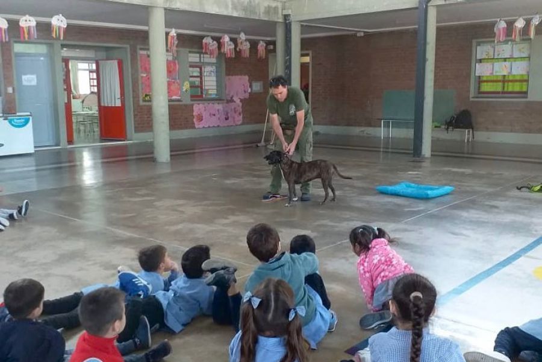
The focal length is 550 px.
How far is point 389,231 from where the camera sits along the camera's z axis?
5.39 meters

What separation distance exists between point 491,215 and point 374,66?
1095 cm

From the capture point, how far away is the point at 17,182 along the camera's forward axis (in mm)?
8383

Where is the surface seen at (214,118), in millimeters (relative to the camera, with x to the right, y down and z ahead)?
(-1778, -1969, 17234)

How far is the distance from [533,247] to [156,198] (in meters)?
4.47

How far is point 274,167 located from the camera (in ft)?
22.7

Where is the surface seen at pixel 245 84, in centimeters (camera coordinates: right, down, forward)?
(-85, -317, 1803)

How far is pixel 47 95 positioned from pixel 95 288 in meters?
11.1

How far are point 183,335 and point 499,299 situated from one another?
2.07m

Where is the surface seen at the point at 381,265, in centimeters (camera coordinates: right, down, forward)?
(66, 50, 325)

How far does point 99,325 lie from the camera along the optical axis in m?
2.24

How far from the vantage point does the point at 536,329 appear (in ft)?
9.20

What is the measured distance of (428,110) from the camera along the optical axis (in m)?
10.9

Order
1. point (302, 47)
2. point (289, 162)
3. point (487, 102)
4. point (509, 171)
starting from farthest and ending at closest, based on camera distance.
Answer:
point (302, 47)
point (487, 102)
point (509, 171)
point (289, 162)

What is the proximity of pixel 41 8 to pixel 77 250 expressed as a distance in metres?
8.28

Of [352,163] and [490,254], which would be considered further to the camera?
[352,163]

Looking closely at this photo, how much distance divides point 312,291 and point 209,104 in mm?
14314

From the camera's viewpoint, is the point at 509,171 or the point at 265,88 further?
the point at 265,88

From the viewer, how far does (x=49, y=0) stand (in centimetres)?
1030

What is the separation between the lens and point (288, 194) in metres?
7.26

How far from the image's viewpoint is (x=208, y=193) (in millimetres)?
7395

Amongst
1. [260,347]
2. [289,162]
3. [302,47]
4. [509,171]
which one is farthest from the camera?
[302,47]

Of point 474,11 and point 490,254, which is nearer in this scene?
point 490,254
